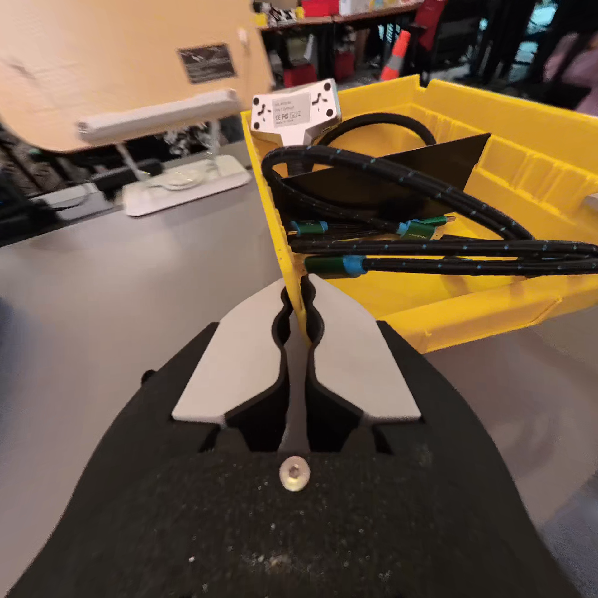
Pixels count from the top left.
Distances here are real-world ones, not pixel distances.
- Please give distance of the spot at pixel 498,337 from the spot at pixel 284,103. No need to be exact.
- Approximately 30 centimetres.
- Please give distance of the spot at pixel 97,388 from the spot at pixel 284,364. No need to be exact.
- Approximately 24 centimetres.
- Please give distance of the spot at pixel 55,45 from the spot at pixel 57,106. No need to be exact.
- Approximately 6 centimetres.
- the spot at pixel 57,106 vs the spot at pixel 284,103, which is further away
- The spot at pixel 57,106.
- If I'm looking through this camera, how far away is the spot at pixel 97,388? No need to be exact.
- Approximately 22 centimetres.
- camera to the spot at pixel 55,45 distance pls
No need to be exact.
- Approximately 29 centimetres.
